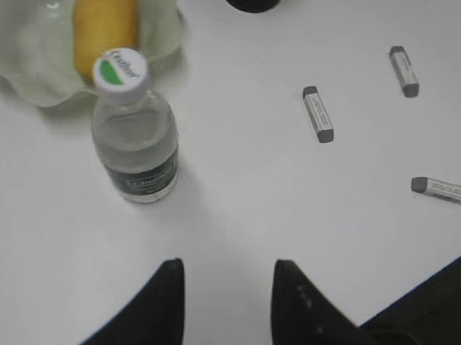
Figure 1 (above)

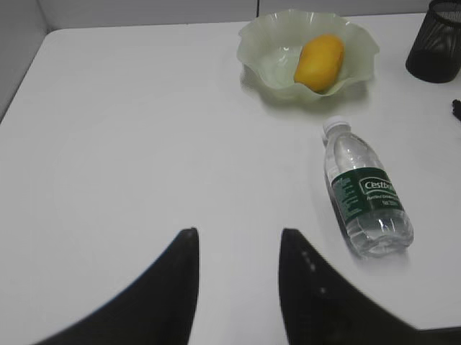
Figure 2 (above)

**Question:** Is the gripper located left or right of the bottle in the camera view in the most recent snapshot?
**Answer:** left

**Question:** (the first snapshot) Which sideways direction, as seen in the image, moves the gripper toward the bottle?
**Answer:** left

